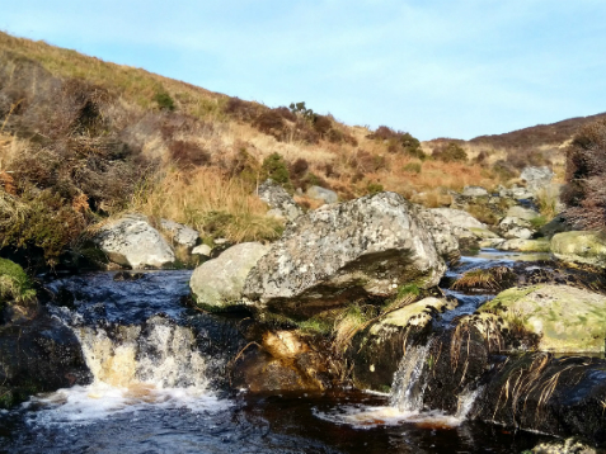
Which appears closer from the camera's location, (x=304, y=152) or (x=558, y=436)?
(x=558, y=436)

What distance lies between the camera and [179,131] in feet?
69.7

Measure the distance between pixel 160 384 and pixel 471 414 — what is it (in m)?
3.59

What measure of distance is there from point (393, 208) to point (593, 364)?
9.93 feet

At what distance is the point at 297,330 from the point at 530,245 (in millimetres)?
8583

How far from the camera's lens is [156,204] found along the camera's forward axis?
13421 millimetres

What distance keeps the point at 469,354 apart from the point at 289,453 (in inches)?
89.6

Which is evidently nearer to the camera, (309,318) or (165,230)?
(309,318)

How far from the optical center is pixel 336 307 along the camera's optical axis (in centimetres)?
741

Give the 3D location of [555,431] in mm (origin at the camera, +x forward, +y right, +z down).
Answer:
(4560, 2121, 1723)

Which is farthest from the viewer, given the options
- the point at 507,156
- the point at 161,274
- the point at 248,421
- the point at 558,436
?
the point at 507,156

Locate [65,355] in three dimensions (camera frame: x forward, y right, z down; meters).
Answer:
(6.70, -2.73, 1.49)

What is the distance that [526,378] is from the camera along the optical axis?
5.08 meters

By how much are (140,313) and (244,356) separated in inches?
67.5

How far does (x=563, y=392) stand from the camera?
473 cm

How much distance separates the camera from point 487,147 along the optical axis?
40.9m

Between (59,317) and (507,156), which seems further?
(507,156)

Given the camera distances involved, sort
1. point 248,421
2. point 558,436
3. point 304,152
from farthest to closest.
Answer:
point 304,152
point 248,421
point 558,436

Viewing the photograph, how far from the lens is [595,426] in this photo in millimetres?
4327

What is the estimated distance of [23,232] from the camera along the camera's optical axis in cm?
880

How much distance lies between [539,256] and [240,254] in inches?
276

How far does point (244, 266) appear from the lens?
808 cm

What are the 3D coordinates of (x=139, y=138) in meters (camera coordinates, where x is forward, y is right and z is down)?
(14.90, -4.22, -2.29)
